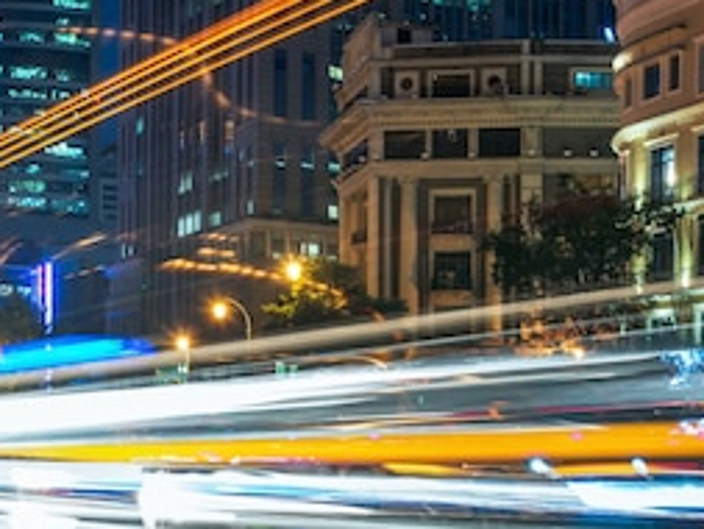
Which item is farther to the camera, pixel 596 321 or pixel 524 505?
pixel 596 321

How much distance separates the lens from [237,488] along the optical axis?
1662 centimetres

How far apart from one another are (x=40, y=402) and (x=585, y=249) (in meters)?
34.6

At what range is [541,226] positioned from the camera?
58.2 meters

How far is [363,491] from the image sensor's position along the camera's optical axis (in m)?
15.7

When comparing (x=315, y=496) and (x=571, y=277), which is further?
(x=571, y=277)

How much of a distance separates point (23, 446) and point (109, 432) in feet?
7.51

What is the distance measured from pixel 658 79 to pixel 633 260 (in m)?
7.34

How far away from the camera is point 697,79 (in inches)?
2081

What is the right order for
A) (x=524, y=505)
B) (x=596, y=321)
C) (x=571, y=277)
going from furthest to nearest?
(x=571, y=277) → (x=596, y=321) → (x=524, y=505)

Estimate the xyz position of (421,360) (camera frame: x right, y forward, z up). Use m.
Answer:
(0.84, 17.69, -1.15)

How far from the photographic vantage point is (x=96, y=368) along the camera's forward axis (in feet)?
74.8

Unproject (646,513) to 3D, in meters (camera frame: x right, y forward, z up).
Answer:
(2.88, 14.22, -2.44)

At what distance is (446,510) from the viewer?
15114mm

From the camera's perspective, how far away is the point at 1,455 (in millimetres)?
22183

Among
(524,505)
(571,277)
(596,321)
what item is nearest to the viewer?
(524,505)

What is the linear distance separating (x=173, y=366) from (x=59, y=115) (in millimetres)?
18614

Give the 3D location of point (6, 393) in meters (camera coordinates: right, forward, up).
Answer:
(-5.37, 23.63, -2.03)

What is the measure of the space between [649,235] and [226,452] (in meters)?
37.9

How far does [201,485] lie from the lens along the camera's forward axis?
16716mm

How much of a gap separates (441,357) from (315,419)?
1.65m

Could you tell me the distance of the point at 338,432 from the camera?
16833 millimetres
